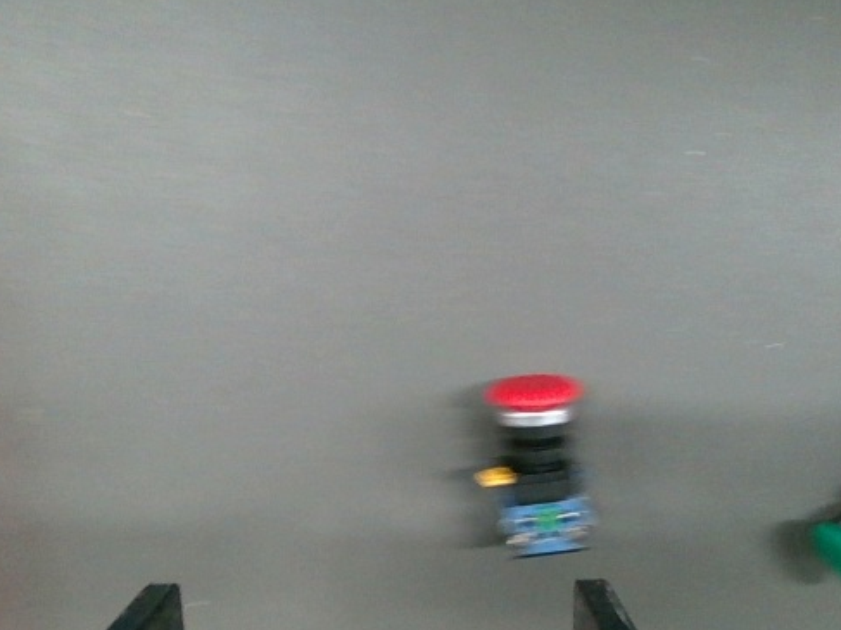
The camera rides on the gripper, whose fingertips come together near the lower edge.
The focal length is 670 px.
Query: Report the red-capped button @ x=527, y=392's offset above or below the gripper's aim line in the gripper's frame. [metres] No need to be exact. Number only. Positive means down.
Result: -0.04
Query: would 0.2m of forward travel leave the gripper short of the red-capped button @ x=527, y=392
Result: No
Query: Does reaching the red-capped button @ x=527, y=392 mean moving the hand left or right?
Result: right
